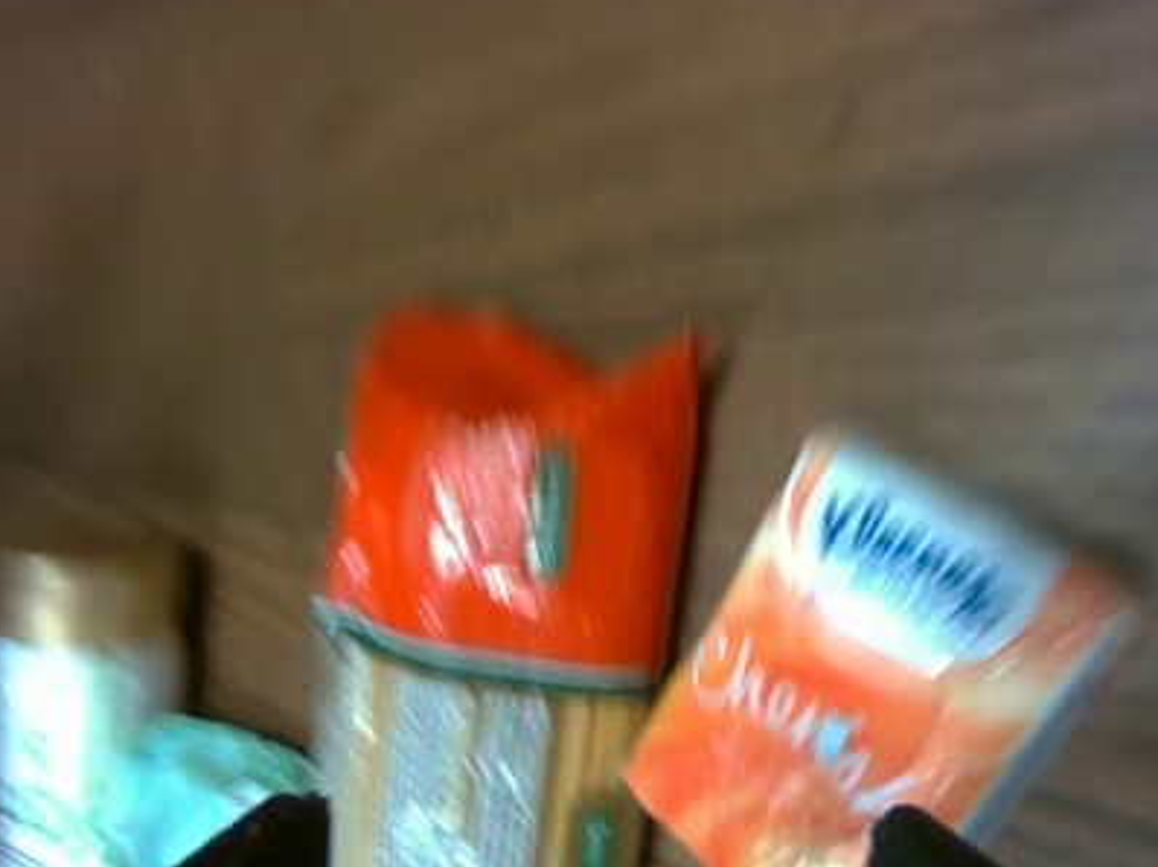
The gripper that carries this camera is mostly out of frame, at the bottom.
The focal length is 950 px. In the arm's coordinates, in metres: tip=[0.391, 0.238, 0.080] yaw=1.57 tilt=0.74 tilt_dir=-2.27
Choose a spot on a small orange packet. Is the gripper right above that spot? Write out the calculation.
Small orange packet: pixel (906, 650)
Spot straight below the gripper: (813, 748)
Gap right in the picture ≈ 0.014 m
Gap up in the picture ≈ 0.016 m
Picture right, in the arm's axes = (cos(yaw), sin(yaw)) = (cos(1.57), sin(1.57)) = (0.001, 1.000)
Picture up, in the arm's axes = (-sin(yaw), cos(yaw)) = (-1.000, 0.001)
Move = gap right · picture right + gap up · picture up = 0.014 · (0.001, 1.000) + 0.016 · (-1.000, 0.001) = (-0.016, 0.014) m
New position = tip + move = (0.391, 0.238) + (-0.016, 0.014) = (0.375, 0.252) m
Distance to move = √((-0.016)² + 0.014²) = 0.021 m
Lined up (within 0.02 m)? 0.021 ≥ 0.02, so no
